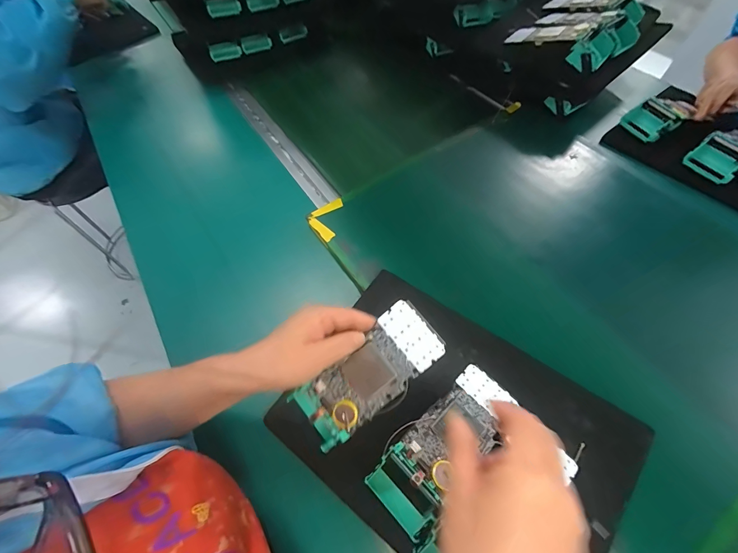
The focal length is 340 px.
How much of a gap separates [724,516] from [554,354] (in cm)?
32.3

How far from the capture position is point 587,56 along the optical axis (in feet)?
1.92

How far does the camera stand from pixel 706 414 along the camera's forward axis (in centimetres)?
46.4

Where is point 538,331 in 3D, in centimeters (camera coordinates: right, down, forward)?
(33.0, 10.6, 65.7)

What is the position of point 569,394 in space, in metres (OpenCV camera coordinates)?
(0.221, 0.131, 0.372)

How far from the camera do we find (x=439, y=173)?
0.59 meters

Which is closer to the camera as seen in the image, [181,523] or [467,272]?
[181,523]

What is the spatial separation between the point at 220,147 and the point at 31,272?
0.94m

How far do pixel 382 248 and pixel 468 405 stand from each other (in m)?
0.34

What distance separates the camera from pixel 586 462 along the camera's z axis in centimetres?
33.5

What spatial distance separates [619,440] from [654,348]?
0.995 feet

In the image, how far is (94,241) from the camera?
1.34 m

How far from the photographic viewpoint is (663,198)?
56.5cm

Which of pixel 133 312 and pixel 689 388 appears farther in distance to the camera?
pixel 133 312

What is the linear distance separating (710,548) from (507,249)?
0.45 metres

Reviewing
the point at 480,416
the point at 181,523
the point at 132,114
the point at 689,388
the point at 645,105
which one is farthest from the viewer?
the point at 132,114

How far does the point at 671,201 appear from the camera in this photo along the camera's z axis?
561 millimetres

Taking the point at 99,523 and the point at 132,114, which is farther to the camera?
the point at 132,114

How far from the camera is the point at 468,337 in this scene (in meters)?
0.41

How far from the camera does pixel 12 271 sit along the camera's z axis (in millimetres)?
1278

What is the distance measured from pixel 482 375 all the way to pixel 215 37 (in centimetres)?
93.3

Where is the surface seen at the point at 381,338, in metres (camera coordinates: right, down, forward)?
(0.012, 0.061, 0.331)

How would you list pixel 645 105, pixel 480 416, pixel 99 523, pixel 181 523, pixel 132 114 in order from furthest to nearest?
pixel 132 114
pixel 645 105
pixel 480 416
pixel 181 523
pixel 99 523
